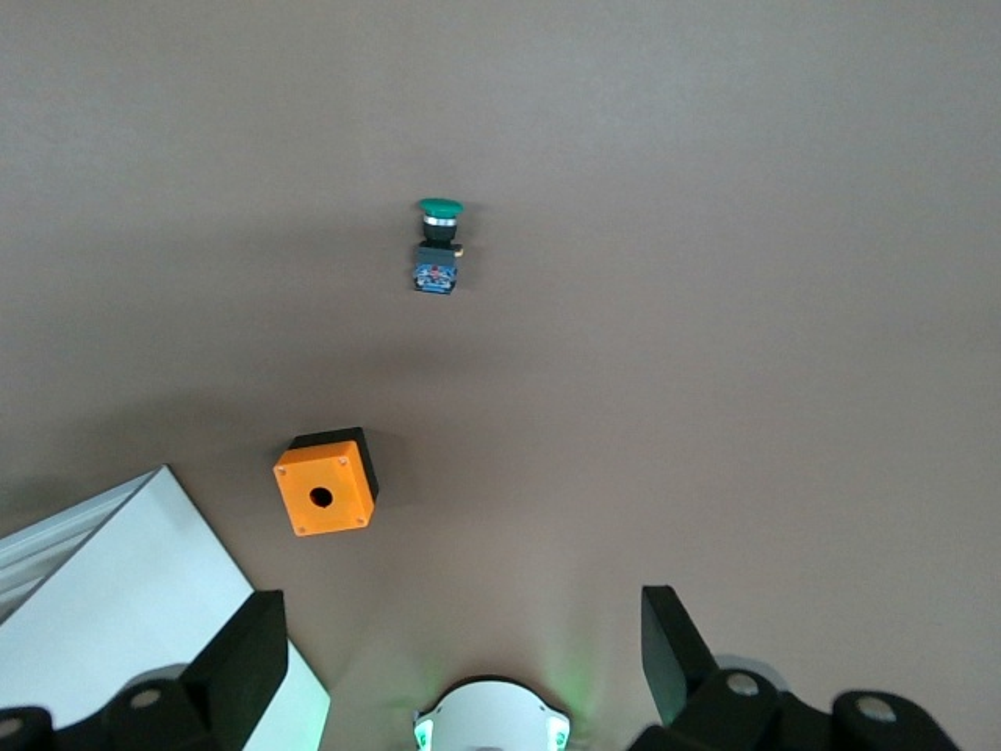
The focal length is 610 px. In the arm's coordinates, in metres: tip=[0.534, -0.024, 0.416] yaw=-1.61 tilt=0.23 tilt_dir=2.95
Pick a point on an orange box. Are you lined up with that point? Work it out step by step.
Orange box: at (324, 473)
Spot straight below the gripper: (503, 290)
Error right in the picture ≈ -0.164 m
Error up in the picture ≈ -0.157 m
Picture right, in the arm's axes = (cos(yaw), sin(yaw)) = (cos(-1.61), sin(-1.61)) = (-0.039, -0.999)
Picture up, in the arm's axes = (-sin(yaw), cos(yaw)) = (0.999, -0.039)
Move = error right × picture right + error up × picture up = -0.164 × (-0.039, -0.999) + (-0.157) × (0.999, -0.039) = (-0.150, 0.170) m
Target = tip + move = (0.534, -0.024) + (-0.150, 0.170) = (0.384, 0.146) m
Distance to move = √((-0.150)² + 0.170²) = 0.227 m
Lined up (within 0.02 m)? 0.227 ≥ 0.02, so no
